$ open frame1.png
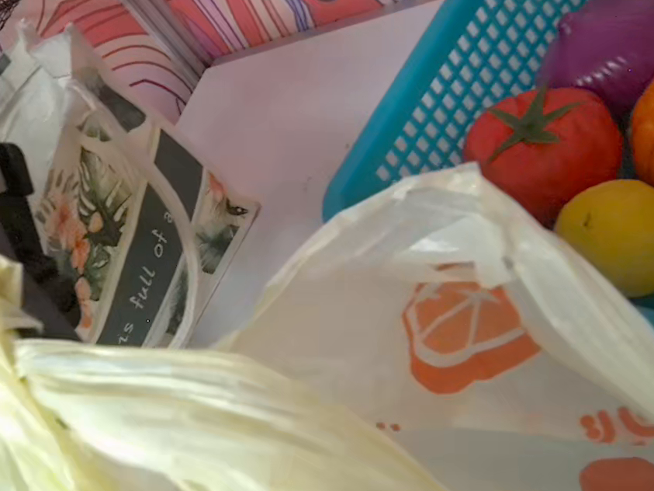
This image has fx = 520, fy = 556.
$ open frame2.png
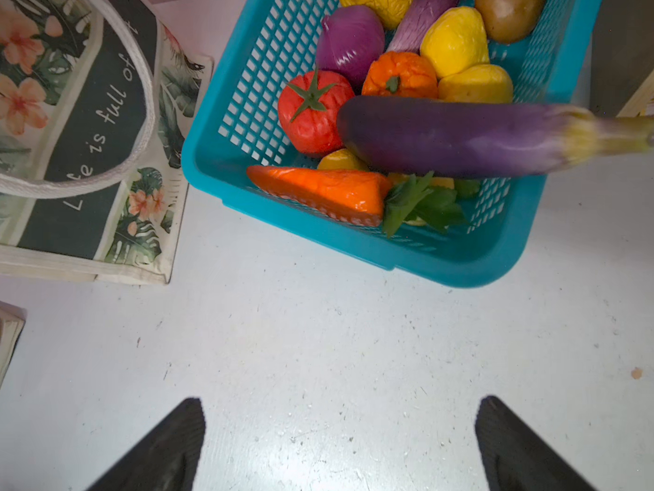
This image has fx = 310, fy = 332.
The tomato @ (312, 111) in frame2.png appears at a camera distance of 28 cm.
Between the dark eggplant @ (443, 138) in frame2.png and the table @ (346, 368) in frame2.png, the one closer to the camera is the dark eggplant.
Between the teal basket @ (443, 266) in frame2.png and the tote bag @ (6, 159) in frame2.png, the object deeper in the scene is the tote bag.
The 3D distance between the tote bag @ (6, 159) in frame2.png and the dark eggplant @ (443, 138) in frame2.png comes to 32 cm.
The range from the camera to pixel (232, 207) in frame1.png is 53 cm.
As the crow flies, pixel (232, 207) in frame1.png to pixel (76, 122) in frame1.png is 21 cm.
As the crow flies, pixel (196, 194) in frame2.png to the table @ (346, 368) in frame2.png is 27 cm.
